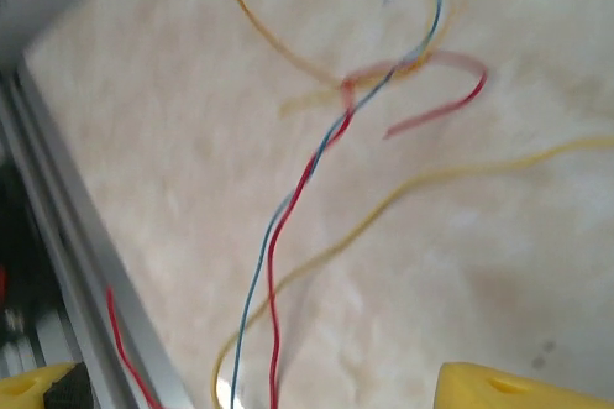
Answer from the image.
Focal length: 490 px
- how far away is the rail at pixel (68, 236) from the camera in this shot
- 0.399 m.
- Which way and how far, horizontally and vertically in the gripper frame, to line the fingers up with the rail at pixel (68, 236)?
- Left 0.157 m, down 0.125 m.
